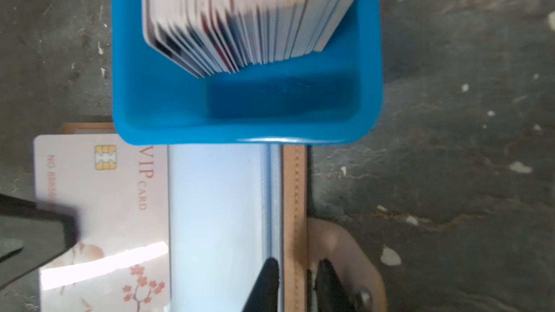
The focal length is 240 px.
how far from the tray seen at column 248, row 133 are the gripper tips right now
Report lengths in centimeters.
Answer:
5.6cm
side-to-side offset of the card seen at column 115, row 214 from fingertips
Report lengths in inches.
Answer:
Left: 3.7in
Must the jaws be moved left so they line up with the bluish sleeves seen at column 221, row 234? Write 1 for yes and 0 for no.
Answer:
1
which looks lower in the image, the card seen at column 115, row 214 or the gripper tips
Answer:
The gripper tips
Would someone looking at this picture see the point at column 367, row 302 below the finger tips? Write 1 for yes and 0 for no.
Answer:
1
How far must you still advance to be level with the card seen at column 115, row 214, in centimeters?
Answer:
2.9cm
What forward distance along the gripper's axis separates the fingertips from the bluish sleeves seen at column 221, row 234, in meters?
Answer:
0.026m
